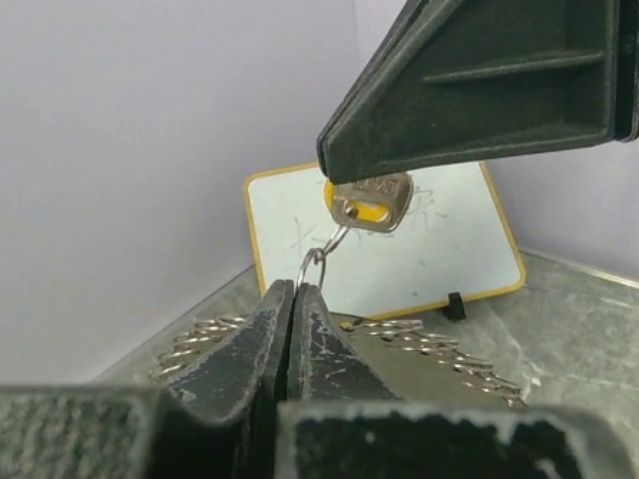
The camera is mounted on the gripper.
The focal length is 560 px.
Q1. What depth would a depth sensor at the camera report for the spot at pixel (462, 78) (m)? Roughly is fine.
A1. 0.15 metres.

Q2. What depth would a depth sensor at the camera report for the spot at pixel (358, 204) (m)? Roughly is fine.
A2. 0.17 metres.

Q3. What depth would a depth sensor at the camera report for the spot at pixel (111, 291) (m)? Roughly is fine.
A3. 0.65 metres.

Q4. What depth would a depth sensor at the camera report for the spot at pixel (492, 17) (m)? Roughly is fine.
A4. 0.15 metres.

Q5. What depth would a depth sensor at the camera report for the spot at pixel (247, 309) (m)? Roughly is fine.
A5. 0.71 metres.

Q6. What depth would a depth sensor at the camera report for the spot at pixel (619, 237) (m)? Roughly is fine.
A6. 0.69 metres.

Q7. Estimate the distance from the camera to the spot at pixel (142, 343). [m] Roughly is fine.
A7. 0.69 metres.

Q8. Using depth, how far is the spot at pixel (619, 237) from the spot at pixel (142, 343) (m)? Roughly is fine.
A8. 0.60 metres.

